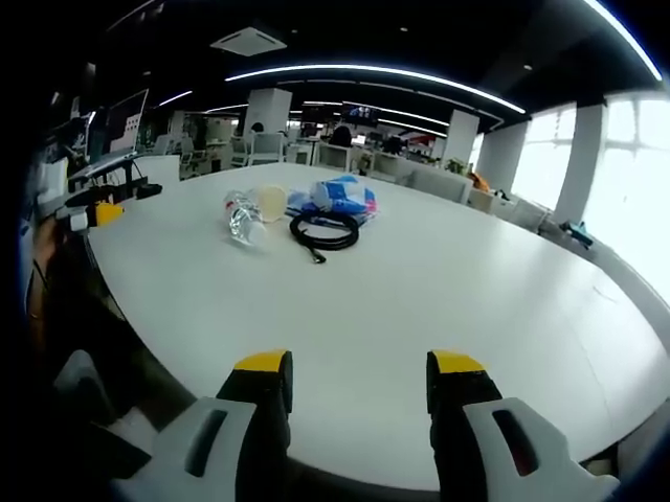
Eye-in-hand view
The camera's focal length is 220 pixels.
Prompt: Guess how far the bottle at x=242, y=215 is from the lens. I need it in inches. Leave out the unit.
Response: 12.8

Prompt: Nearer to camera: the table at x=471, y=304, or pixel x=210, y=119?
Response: table at x=471, y=304

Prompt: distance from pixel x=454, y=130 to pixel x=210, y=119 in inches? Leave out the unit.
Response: 240.9

